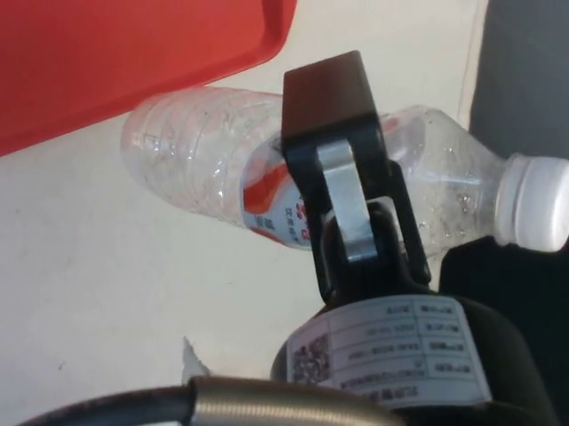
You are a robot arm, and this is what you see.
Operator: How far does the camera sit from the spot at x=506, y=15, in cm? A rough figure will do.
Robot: Approximately 62cm.
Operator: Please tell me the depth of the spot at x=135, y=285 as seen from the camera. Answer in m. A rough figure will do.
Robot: The depth is 0.64m.
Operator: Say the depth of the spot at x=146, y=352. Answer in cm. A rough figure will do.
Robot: Maybe 72cm.
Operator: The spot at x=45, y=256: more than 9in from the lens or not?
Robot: yes
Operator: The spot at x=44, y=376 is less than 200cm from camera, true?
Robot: yes
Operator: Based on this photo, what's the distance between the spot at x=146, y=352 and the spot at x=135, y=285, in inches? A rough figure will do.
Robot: Just about 5in.
